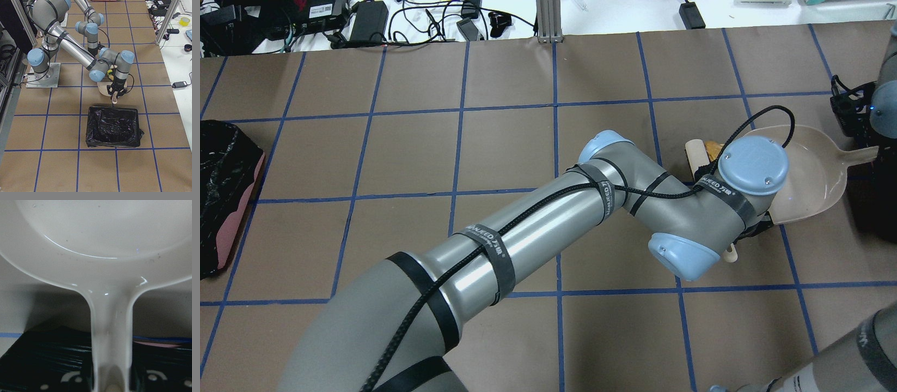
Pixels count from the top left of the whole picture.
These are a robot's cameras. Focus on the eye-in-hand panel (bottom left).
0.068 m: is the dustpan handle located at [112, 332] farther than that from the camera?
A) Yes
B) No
A
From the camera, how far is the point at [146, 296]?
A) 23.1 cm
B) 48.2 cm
A
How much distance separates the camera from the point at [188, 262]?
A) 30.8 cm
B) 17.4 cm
B
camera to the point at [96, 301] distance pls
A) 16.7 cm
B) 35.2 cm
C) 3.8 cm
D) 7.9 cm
A
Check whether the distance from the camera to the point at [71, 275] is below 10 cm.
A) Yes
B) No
B
